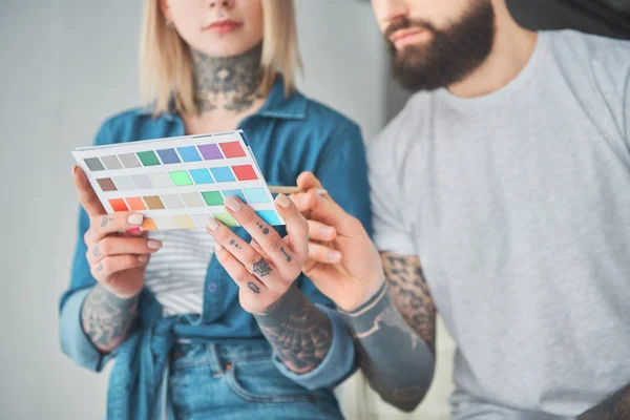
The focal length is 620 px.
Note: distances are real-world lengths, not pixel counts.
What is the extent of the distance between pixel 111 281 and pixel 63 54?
438 mm

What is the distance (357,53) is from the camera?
1.09 meters

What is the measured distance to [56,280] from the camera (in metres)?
1.08

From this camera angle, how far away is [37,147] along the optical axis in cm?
107

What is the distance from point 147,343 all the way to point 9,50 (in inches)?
21.8

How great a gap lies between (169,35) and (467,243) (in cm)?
60

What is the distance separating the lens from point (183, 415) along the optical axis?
97cm

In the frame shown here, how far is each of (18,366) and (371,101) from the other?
75 centimetres

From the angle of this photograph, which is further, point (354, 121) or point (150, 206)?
point (354, 121)

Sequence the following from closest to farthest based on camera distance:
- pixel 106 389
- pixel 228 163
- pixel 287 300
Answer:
pixel 228 163
pixel 287 300
pixel 106 389

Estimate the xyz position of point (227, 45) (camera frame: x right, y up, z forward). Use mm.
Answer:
(-141, 264, 1003)

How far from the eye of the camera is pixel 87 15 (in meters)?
1.09

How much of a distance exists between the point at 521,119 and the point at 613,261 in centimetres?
24

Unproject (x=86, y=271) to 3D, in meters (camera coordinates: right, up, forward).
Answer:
(-0.38, -0.10, 1.04)

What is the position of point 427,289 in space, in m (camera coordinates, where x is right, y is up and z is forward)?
(0.18, -0.12, 0.98)

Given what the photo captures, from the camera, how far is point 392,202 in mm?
1022

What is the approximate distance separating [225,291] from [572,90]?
23.0 inches

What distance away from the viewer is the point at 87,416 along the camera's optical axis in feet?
3.39

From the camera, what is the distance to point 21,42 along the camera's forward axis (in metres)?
1.07

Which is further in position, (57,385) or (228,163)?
(57,385)

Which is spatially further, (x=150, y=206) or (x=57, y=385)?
(x=57, y=385)

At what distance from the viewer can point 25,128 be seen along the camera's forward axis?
3.52 ft

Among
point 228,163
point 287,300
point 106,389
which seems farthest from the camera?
point 106,389
